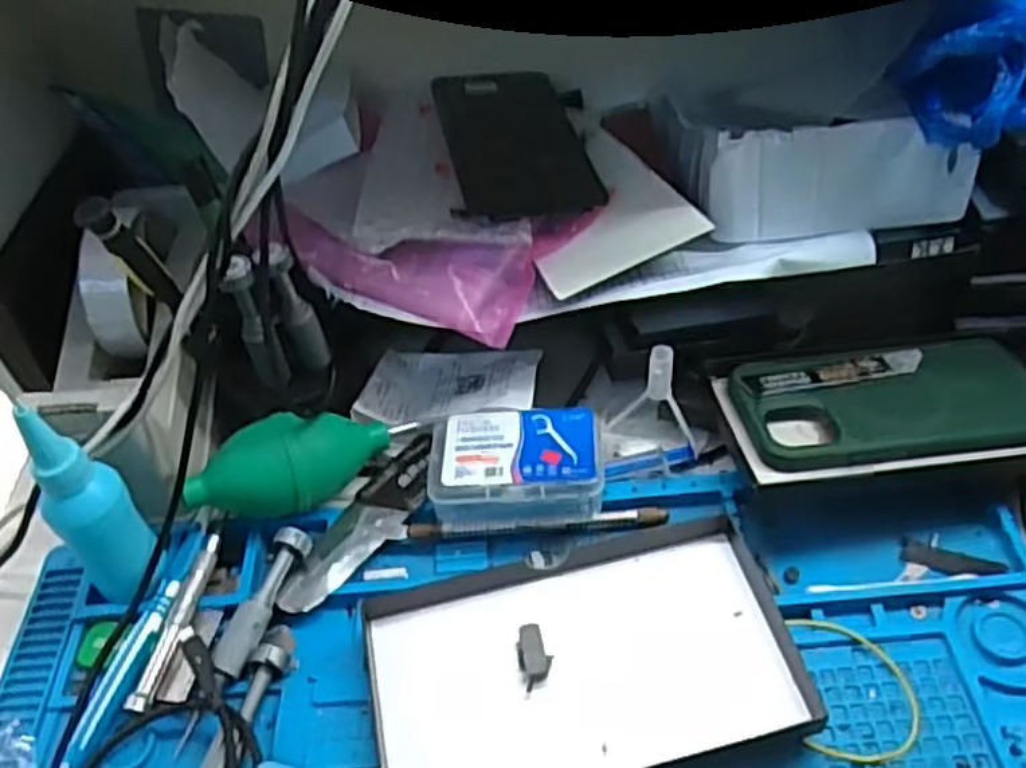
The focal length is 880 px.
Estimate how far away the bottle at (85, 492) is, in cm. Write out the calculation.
Edges: (13, 408), (141, 578)
Physical size across the view: about 9.6 cm
Size in the image = sqrt((141 - 13)^2 + (578 - 408)^2) = 213 px
Depth = focal length * physical size / size in the image = 880 * 9.6 / 213 = 39.7 cm
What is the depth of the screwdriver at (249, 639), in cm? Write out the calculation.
Edges: (299, 528), (201, 767)
Physical size across the view: about 11.9 cm
Size in the image = sqrt((299 - 201)^2 + (767 - 528)^2) = 258 px
Depth = focal length * physical size / size in the image = 880 * 11.9 / 258 = 40.6 cm
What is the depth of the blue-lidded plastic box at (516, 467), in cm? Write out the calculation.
Edges: (427, 471), (604, 462)
Physical size across the view: about 8.9 cm
Size in the image = sqrt((604 - 427)^2 + (471 - 462)^2) = 177 px
Depth = focal length * physical size / size in the image = 880 * 8.9 / 177 = 44.2 cm
